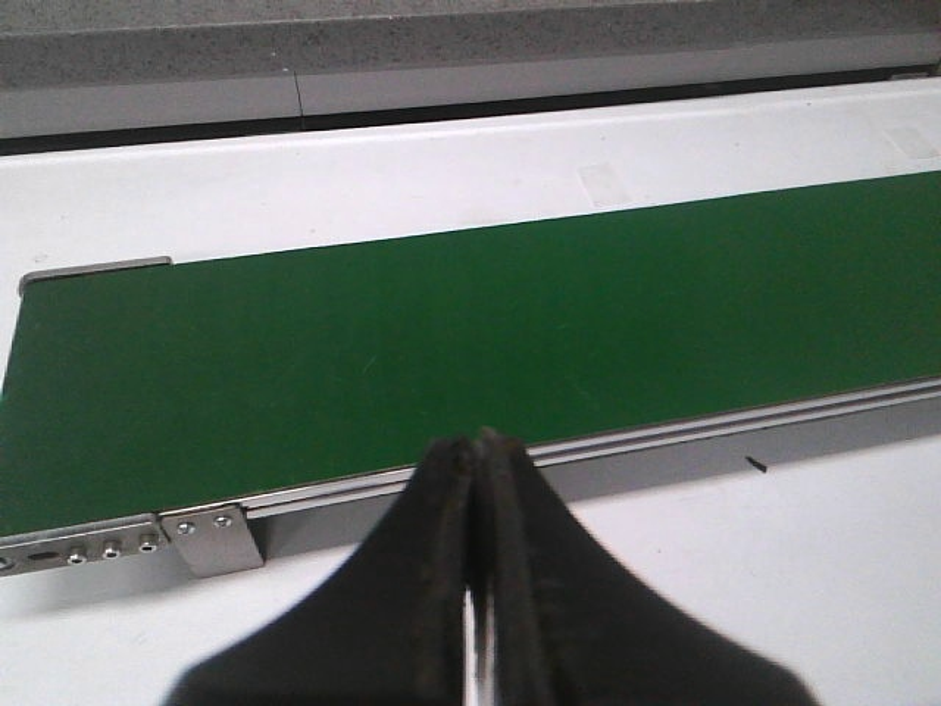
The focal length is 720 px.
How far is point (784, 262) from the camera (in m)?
0.423
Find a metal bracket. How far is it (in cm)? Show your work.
Pixel: (213, 540)
Edges: (177, 547), (251, 532)
Span in the image = √((251 - 177)² + (547 - 532)²) = 76 px
Physical span ≈ 3.3 cm
Distance = focal length · physical span / span in the image = 720 · 3.3 / 76 = 31.3 cm
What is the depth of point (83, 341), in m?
0.368
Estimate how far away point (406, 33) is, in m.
0.535
